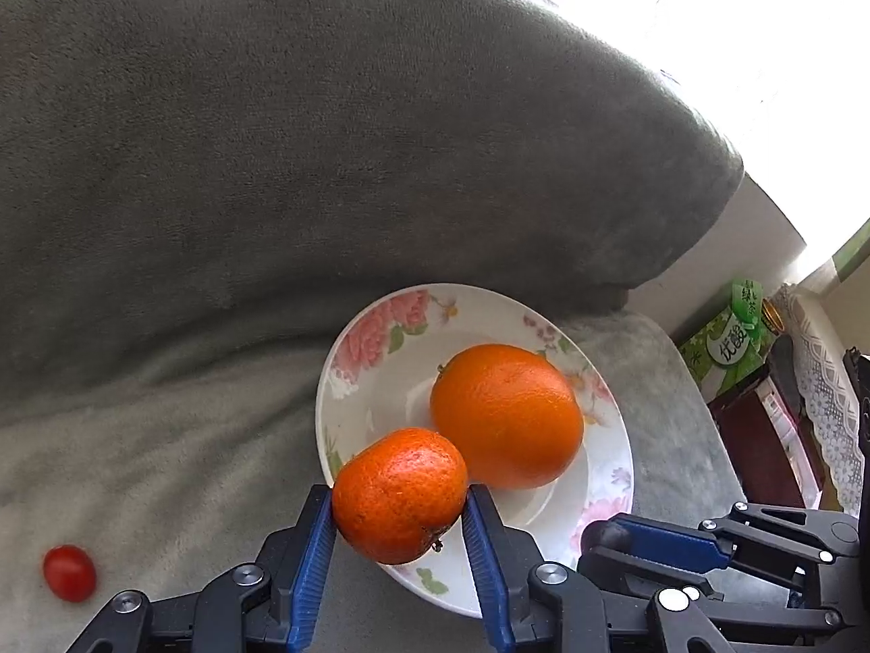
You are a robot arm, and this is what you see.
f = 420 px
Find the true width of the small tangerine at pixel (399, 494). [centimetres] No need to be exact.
4 cm

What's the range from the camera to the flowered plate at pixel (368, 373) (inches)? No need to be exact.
8 in

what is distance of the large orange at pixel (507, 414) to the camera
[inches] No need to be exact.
7 in

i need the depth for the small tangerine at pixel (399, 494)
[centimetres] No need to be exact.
10 cm

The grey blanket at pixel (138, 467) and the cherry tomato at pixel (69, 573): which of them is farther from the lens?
the grey blanket

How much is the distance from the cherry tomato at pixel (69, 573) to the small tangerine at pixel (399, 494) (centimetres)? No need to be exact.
14 cm

